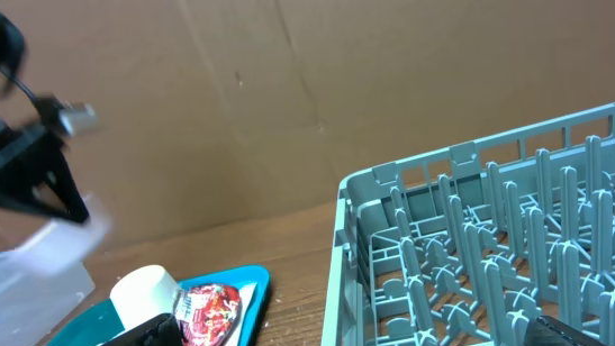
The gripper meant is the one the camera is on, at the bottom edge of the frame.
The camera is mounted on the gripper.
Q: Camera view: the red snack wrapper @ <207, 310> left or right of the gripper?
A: left
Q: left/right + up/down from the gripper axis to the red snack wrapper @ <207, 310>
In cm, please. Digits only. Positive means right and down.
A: [-15.8, 19.8]
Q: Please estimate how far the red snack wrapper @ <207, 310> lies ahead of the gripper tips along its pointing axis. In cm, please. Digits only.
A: 23.3
